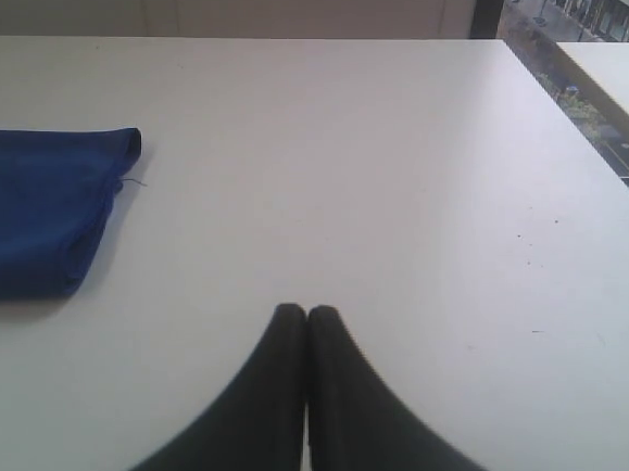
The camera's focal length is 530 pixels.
Q: depth of the spot at pixel (x=264, y=128) relative to the spot at pixel (x=312, y=403), how much more
A: Roughly 40.2 centimeters.
